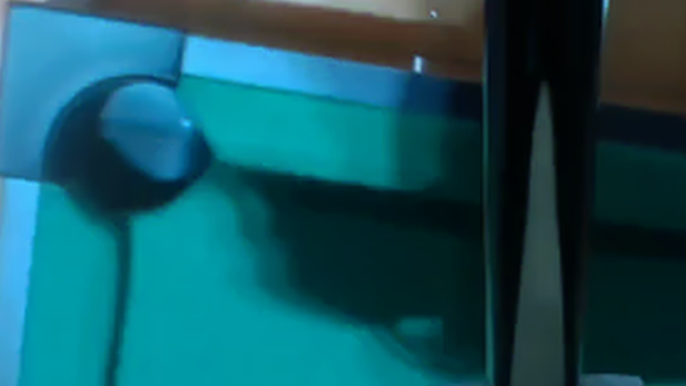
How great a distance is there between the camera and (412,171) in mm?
282

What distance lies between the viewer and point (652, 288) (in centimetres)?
27.8

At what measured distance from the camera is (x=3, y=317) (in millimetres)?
277

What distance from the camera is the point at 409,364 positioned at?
299mm

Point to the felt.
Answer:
(248, 379)

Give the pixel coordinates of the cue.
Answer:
[546, 82]

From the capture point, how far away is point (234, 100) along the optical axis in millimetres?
273

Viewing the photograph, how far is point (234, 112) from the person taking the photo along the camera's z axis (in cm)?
27.5
